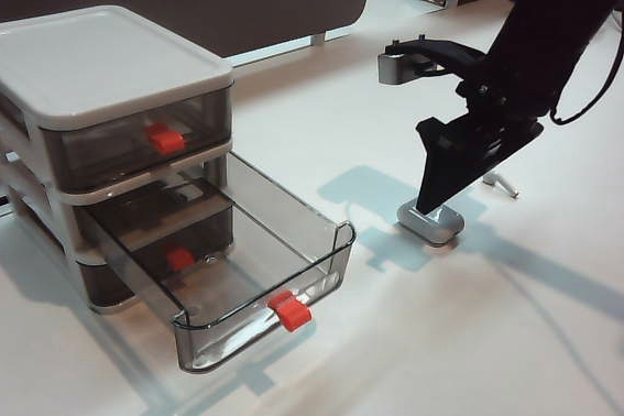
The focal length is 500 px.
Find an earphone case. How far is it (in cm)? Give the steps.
Location: (428, 223)
Opposite edges: (405, 203), (456, 236)
Span in pixels = √((456 - 405)² + (236 - 203)²) = 61 px
Actual span ≈ 5.5 cm
Distance = focal length × actual span / span in pixels = 500 × 5.5 / 61 = 45.1 cm
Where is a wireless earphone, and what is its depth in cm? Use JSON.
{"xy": [502, 183], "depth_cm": 52.9}
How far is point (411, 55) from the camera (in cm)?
40.6
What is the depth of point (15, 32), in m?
0.36
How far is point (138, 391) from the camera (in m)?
0.33
